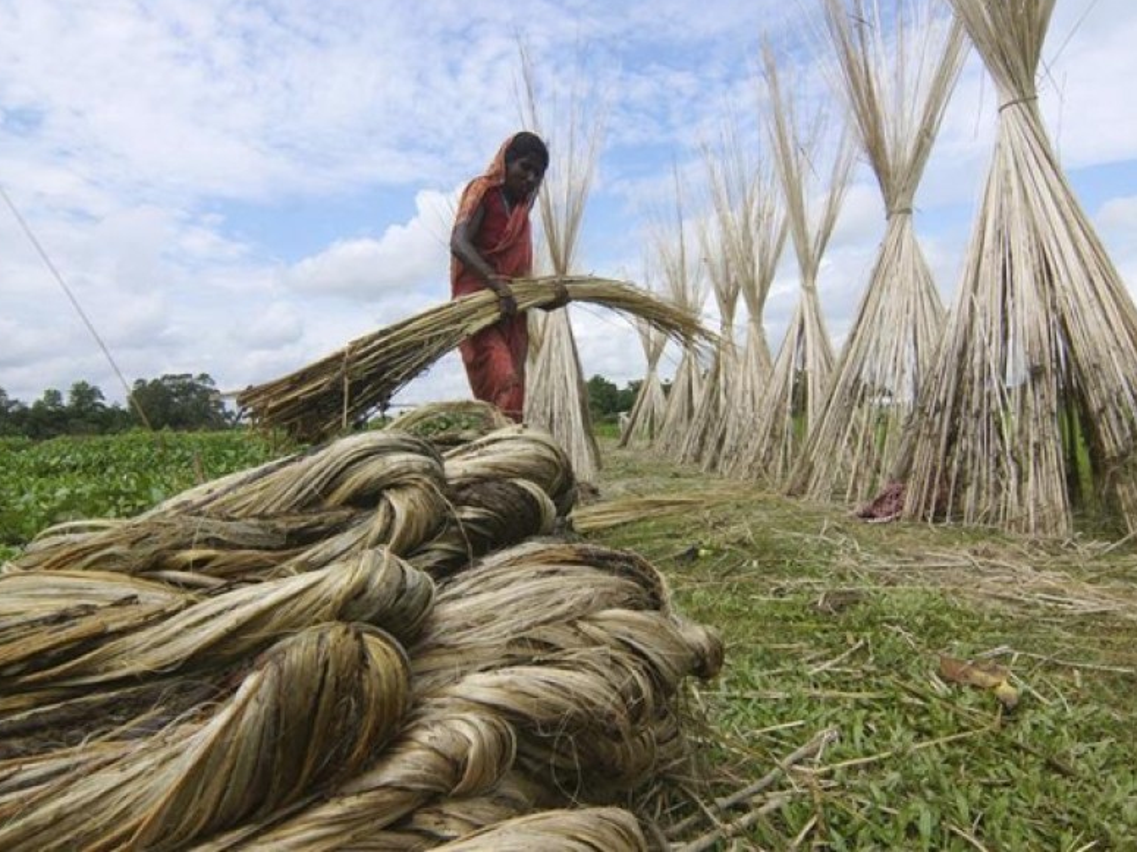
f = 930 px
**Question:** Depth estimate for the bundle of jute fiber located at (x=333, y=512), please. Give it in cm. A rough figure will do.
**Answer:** approximately 149 cm

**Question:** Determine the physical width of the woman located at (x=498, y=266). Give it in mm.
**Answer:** approximately 438 mm

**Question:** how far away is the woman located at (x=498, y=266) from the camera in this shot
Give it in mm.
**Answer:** approximately 3515 mm

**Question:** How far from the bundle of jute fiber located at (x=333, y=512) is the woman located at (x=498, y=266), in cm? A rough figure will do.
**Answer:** approximately 215 cm

